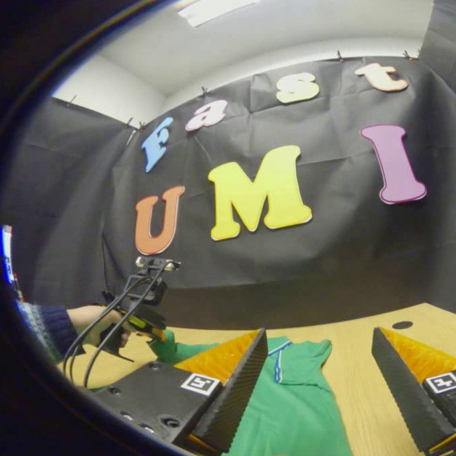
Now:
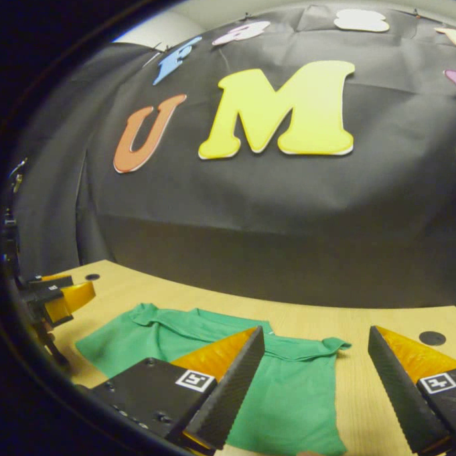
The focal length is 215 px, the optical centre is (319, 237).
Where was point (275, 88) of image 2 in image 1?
[251, 180]
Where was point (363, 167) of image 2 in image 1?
[320, 226]
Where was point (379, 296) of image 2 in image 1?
[361, 308]
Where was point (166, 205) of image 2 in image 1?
[196, 275]
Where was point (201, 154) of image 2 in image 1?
[214, 237]
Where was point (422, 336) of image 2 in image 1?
[395, 325]
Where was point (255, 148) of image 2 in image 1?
[250, 228]
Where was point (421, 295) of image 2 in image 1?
[392, 301]
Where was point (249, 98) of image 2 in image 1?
[235, 190]
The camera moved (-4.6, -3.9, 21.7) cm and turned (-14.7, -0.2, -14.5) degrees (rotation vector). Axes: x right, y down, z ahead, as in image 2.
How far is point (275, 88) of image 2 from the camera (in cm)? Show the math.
Match in image 1: (251, 180)
Lens distortion: too large to triangulate
Depth ≈ 38.6 cm
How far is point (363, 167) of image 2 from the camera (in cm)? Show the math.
Match in image 1: (320, 226)
Lens distortion: too large to triangulate
Depth ≈ 37.5 cm
